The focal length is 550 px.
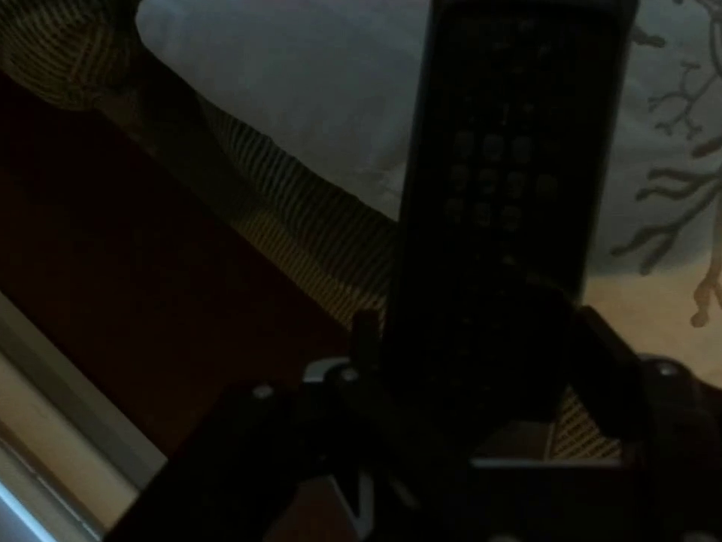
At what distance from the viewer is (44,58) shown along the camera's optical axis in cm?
29.1

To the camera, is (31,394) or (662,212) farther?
(31,394)

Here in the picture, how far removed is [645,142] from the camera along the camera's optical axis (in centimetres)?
19.3

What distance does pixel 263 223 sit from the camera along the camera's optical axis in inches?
16.04

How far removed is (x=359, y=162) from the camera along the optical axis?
0.709 feet

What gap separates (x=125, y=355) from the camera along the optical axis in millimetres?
499

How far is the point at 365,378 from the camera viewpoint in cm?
12.1

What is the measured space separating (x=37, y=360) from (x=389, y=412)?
45.9 cm

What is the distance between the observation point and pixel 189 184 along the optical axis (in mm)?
440

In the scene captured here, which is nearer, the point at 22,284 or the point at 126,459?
the point at 126,459

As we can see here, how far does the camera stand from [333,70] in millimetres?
202

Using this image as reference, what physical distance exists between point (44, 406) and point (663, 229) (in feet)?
1.488

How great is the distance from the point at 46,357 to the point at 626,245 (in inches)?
18.27

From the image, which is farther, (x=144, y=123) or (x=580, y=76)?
(x=144, y=123)

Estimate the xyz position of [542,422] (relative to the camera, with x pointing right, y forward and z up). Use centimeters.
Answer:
(5.3, 15.9, -4.4)

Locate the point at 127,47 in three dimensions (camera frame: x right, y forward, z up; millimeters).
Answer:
(-125, 300, 119)

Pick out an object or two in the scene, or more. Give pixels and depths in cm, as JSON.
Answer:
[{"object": "remote control", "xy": [495, 181], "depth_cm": 14.6}]

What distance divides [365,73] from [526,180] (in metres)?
0.084
